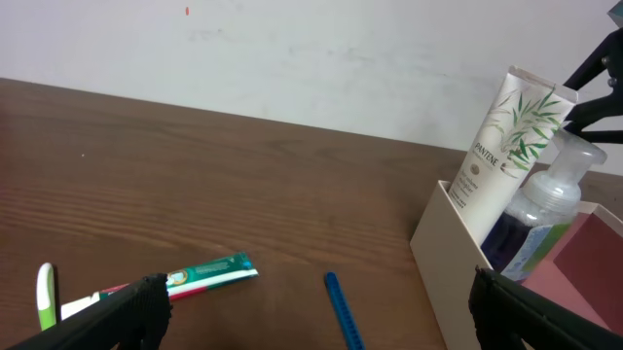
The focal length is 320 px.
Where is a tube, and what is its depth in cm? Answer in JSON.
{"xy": [532, 103], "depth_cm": 23.5}
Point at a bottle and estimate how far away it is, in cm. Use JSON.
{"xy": [535, 220], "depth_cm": 27.9}
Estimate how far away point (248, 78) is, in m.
0.561
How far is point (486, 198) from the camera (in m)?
0.268
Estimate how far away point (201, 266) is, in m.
0.278
